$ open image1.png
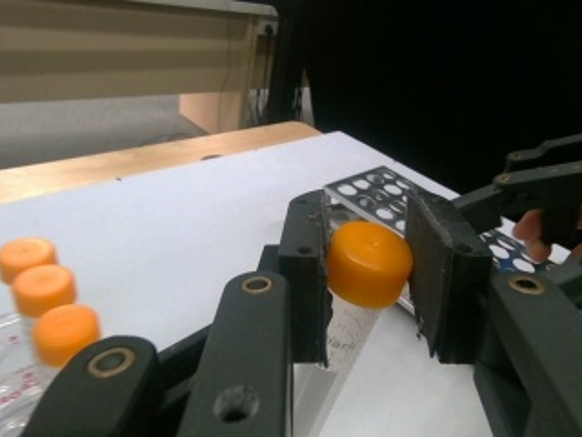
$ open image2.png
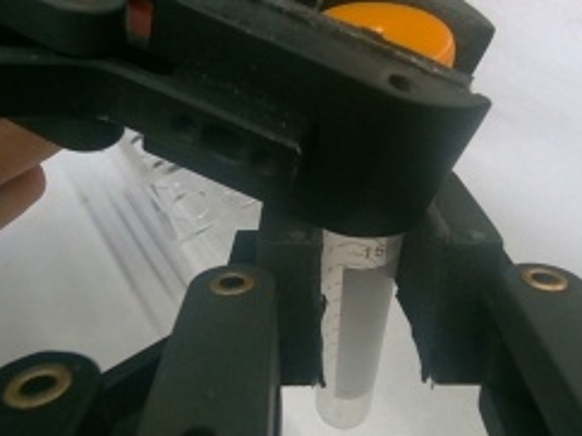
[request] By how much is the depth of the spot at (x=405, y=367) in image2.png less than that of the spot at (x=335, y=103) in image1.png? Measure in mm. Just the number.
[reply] 1320
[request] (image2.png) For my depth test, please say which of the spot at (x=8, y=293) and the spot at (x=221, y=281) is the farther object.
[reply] spot at (x=8, y=293)
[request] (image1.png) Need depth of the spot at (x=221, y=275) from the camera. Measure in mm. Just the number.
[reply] 358
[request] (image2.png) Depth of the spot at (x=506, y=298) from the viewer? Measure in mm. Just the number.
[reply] 71
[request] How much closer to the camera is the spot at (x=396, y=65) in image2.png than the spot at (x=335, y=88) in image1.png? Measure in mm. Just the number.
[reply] 1427
